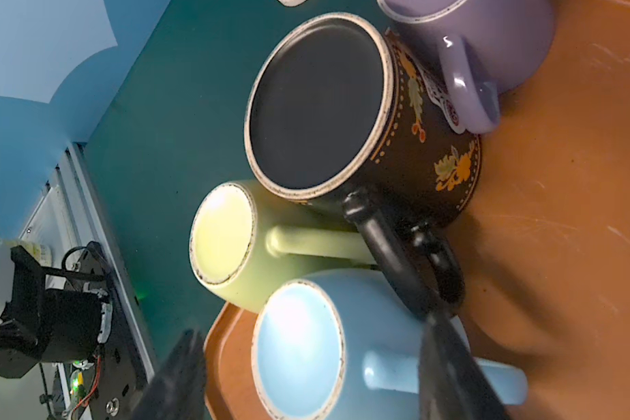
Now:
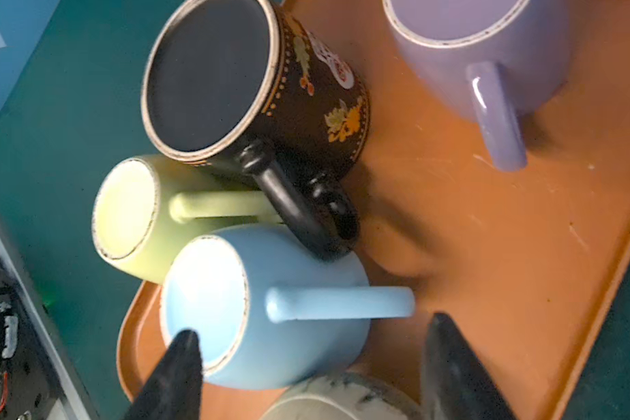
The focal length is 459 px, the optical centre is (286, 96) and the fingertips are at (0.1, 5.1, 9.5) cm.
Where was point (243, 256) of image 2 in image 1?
[340, 309]
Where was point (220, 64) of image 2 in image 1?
[328, 100]
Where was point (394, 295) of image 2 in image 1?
[503, 375]
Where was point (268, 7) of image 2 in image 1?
[383, 44]
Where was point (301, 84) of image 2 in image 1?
[413, 131]
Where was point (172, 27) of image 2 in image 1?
[280, 54]
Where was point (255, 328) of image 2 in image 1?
[350, 392]
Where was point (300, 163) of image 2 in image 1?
[401, 209]
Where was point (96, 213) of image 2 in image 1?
[194, 233]
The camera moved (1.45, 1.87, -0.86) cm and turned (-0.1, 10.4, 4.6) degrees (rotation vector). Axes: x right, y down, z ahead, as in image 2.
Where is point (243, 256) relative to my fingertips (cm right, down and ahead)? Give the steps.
Match in image 1: (340, 309)
Lens distortion: small
Without the rotation = (340, 309) rotated by (0.1, -10.4, -4.6) degrees = (273, 305)
Shift in y = 305 - 256 = 49 px
Pixels from centre = 305 - 96 = 209 px
Depth = (focal length * move down - pixels from centre * move ahead) / shift = (459 * 1.87 - 209 * (-0.86)) / 49 = (858.33 - (-179.74)) / 49 = 1038.07 / 49 = 21.2 cm
Right of the camera ≈ -2.0 cm
Down from the camera ≈ 6.9 cm
From the fingertips = (right, down, depth) - fingertips = (-2.0, 6.9, 21.2) - (0.1, 5.1, 9.5) = (-2.1, 1.8, 11.7) cm
Between the fingers? no
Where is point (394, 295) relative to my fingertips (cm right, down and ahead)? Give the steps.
Match in image 1: (503, 375)
Lens distortion: small
Without the rotation = (503, 375) rotated by (0.1, -10.4, -4.6) degrees = (428, 341)
Shift in y = 341 - 295 = 46 px
Pixels from centre = 341 - 96 = 245 px
Depth = (focal length * move down - pixels from centre * move ahead) / shift = (459 * 1.87 - 245 * (-0.86)) / 46 = (858.33 - (-210.7)) / 46 = 1069.03 / 46 = 23.2 cm
Right of the camera ≈ 5.5 cm
Down from the camera ≈ 9.4 cm
From the fingertips = (right, down, depth) - fingertips = (5.5, 9.4, 23.2) - (0.1, 5.1, 9.5) = (5.4, 4.3, 13.7) cm
Between the fingers? no
